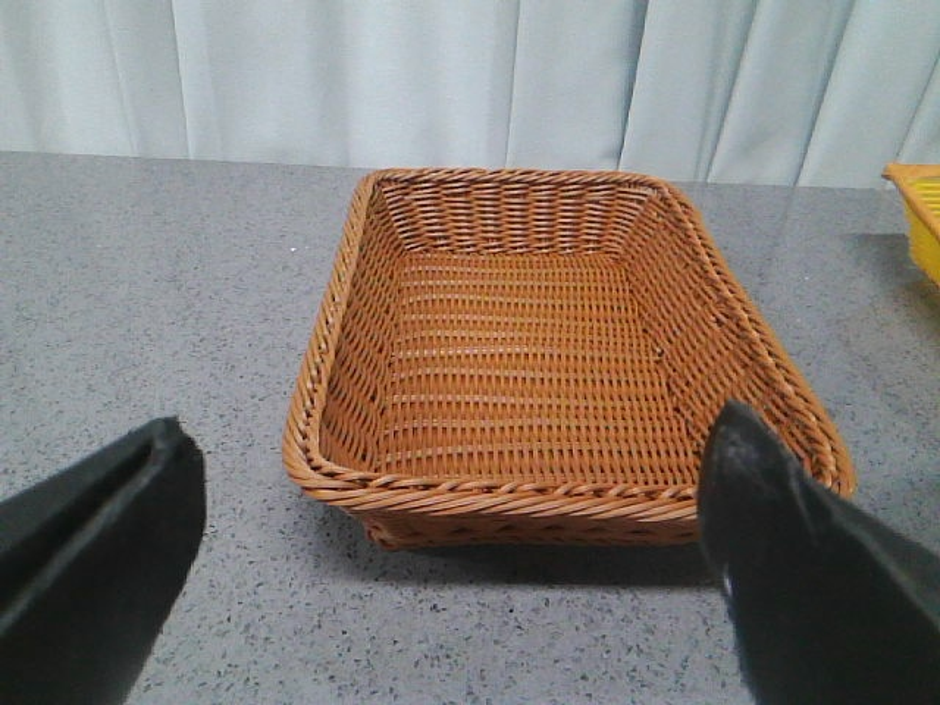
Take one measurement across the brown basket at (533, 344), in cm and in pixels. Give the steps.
Real size ≈ 24.1 cm
Opposite edges: (304, 360), (783, 352)
Apparent size = √((783 − 304)² + (360 − 352)²) = 479 px
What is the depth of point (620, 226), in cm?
56.0
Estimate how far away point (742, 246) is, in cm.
62.4
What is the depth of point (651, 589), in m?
0.325
